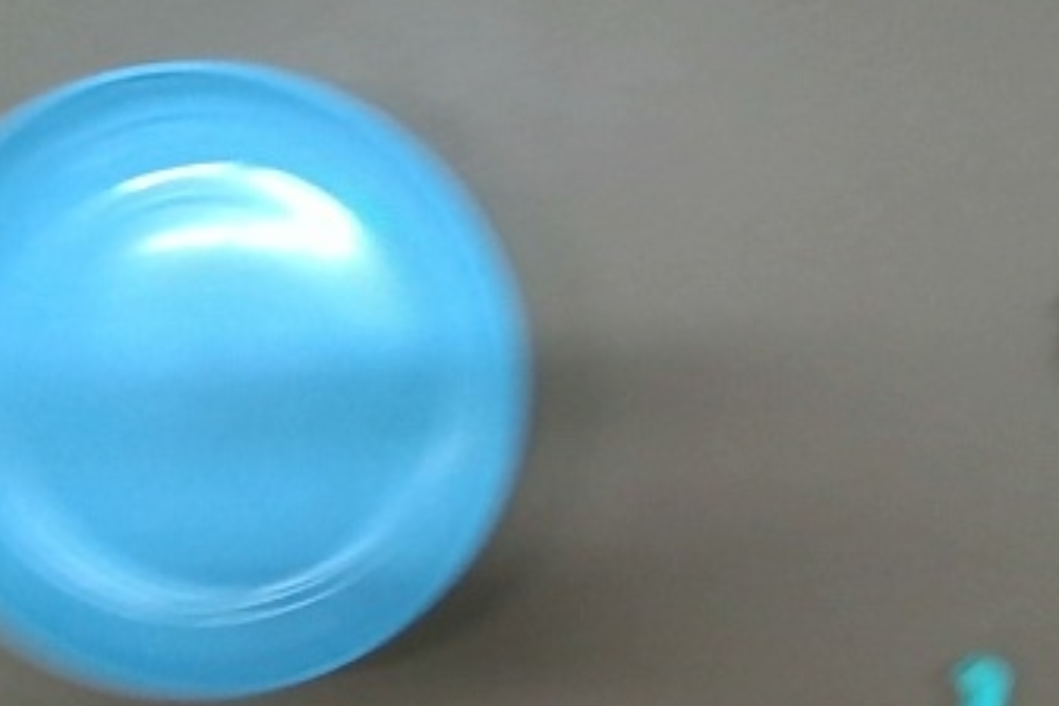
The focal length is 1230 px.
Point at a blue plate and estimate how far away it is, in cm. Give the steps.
Location: (193, 338)
Edge pixels: (193, 64), (193, 694)
Size in the image = 694 - 64 = 630 px
Real size ≈ 19.8 cm
Depth = focal length · real size / size in the image = 1230 · 19.8 / 630 = 38.7 cm
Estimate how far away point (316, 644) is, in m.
0.394
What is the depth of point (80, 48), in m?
0.388
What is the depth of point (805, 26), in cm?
39.7
